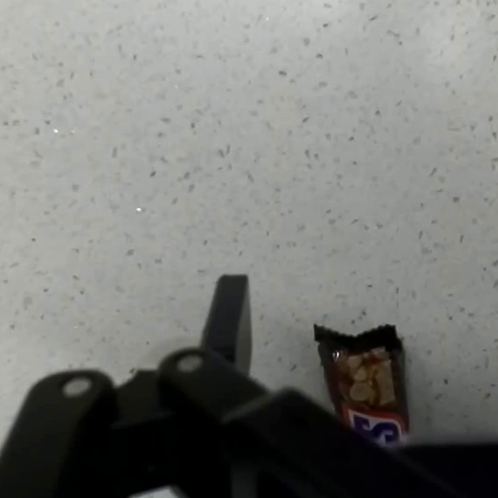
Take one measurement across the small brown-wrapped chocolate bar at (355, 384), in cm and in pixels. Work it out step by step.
Physical size: about 3.0 cm
Endpoints: (328, 386), (404, 381)
Apparent size = sqrt((404 - 328)^2 + (386 - 381)^2) = 76 px
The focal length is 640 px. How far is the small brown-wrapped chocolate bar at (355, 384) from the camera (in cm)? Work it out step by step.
Depth = focal length * physical size / apparent size = 640 * 3.0 / 76 = 25.3 cm
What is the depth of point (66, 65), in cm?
25.9
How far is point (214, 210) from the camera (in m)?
0.264
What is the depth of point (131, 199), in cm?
26.4
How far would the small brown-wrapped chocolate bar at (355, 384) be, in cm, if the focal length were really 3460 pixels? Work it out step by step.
Depth = focal length * physical size / apparent size = 3460 * 3.0 / 76 = 136.6 cm
